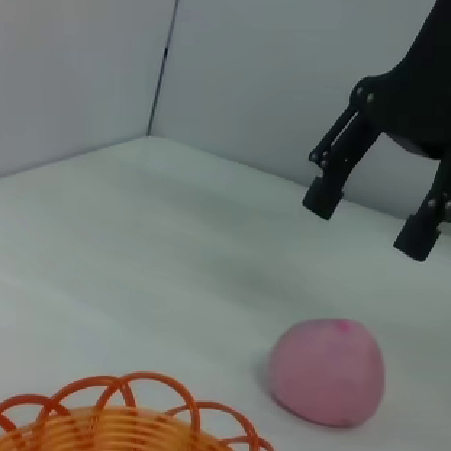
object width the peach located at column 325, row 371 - 65 mm
